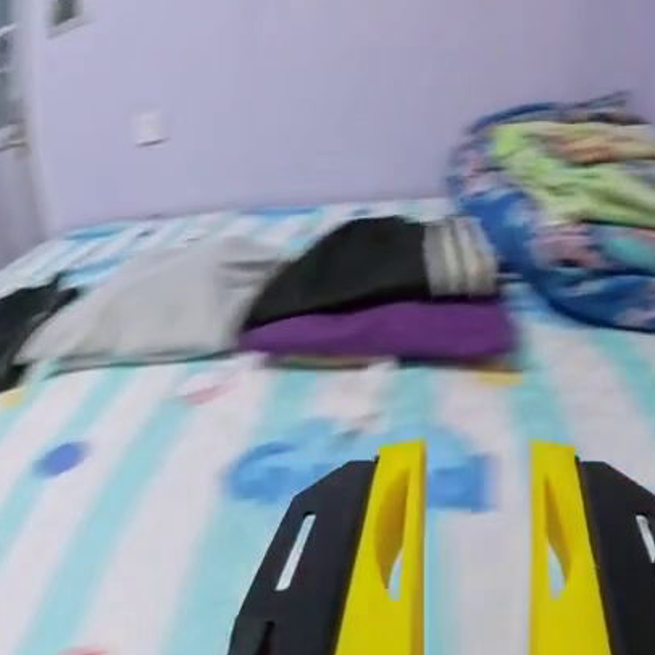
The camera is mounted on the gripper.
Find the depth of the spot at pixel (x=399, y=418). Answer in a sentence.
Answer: It's 0.496 metres away.
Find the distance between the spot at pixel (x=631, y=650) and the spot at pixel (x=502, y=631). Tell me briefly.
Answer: Roughly 0.269 metres.
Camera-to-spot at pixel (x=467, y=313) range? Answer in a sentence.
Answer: The depth is 0.569 metres.
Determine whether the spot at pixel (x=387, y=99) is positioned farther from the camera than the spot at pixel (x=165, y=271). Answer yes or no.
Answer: Yes.
